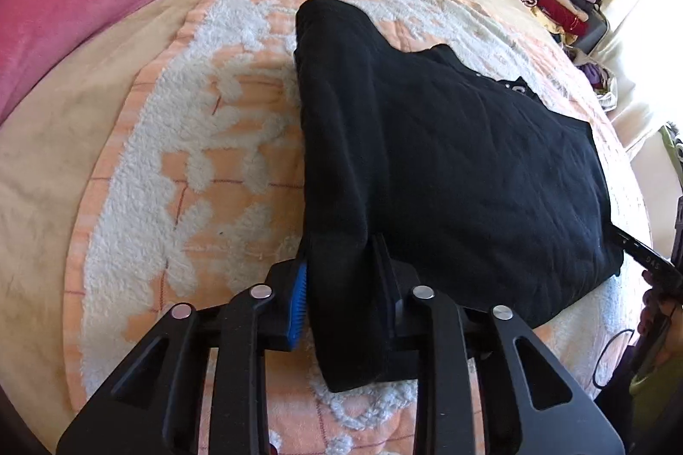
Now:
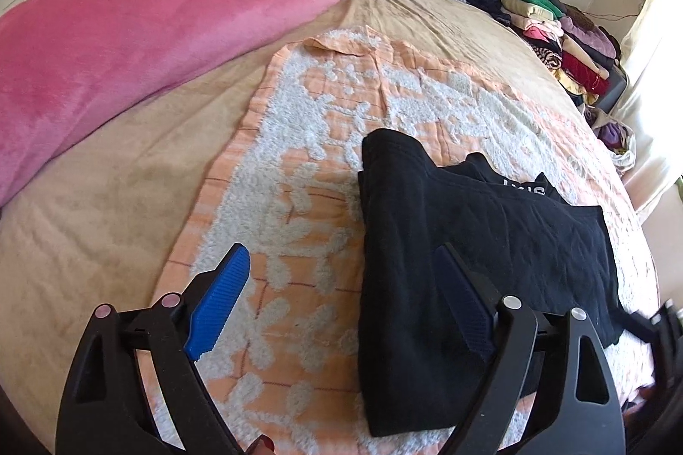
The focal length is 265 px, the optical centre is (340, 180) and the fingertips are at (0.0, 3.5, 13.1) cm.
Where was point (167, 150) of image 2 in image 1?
[100, 74]
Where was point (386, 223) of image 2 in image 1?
[321, 90]
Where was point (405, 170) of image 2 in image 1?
[345, 37]
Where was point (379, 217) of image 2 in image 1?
[312, 84]
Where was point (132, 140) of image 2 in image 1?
[71, 76]
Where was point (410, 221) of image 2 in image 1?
[354, 88]
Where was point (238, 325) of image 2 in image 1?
[155, 240]
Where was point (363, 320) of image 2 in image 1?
[307, 221]
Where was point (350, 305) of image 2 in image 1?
[289, 204]
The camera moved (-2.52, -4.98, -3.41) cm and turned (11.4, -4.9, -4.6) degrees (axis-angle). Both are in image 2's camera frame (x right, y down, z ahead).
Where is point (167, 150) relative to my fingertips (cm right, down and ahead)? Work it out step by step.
In image 1: (100, 74)
Lens distortion: too large to triangulate
Depth ≈ 21.7 cm
Right of the camera ≈ -16.8 cm
Down from the camera ≈ -2.9 cm
Offset = (right, down, depth) − fingertips = (-16.8, -2.9, 21.7) − (0.0, 3.5, 13.1) = (-16.8, -6.4, 8.6) cm
Would the fingertips close on that exact spot? no
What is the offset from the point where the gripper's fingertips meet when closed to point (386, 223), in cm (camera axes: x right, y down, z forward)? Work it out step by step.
In image 1: (321, 90)
Lens distortion: small
Without the rotation = (321, 90) rotated by (-11.4, 4.9, 4.6) degrees = (349, 146)
Disparity in y = 146 − 223 = -77 px
Pixels from centre = 146 − 180 = -34 px
Depth = (focal length × move down − pixels from centre × move ahead) ÷ disparity = (265 × (-4.98) − (-34) × (-3.41)) ÷ (-77) = (-1319.7 − 115.94) ÷ (-77) = -1435.64 ÷ (-77) = 18.6 cm
Right of the camera ≈ 3.3 cm
Down from the camera ≈ 3.2 cm
Offset = (right, down, depth) − fingertips = (3.3, 3.2, 18.6) − (0.0, 3.5, 13.1) = (3.3, -0.3, 5.5) cm
Would the fingertips close on that exact spot? no
